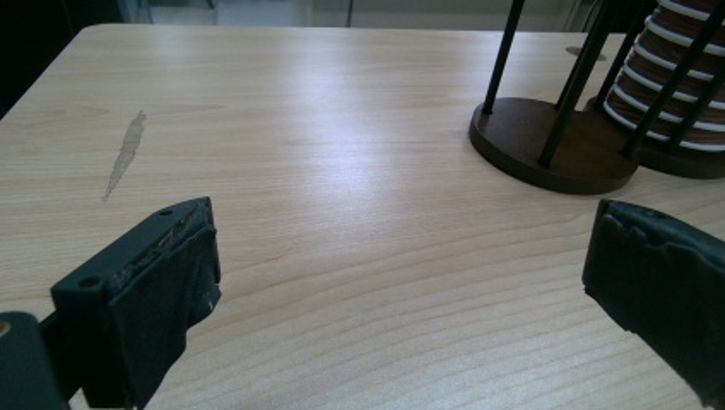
sensor-to-point <356, 24> distance (centimeters)	146.4
depth at point <549, 19> (centimeters)	166.9
point <510, 152> to point <431, 386> dist (centimeters)	15.3
